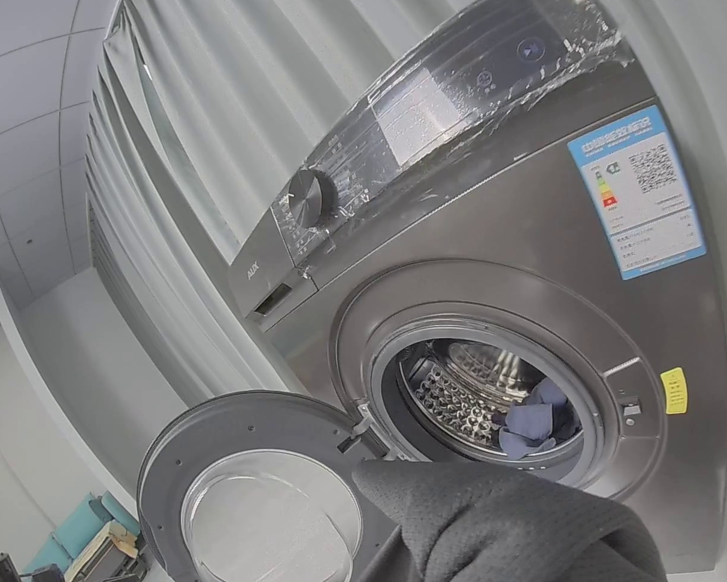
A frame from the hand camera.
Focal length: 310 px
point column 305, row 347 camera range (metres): 0.485
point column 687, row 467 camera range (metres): 0.178
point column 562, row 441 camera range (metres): 0.384
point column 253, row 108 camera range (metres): 1.071
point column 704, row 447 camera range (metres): 0.162
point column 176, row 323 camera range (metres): 2.090
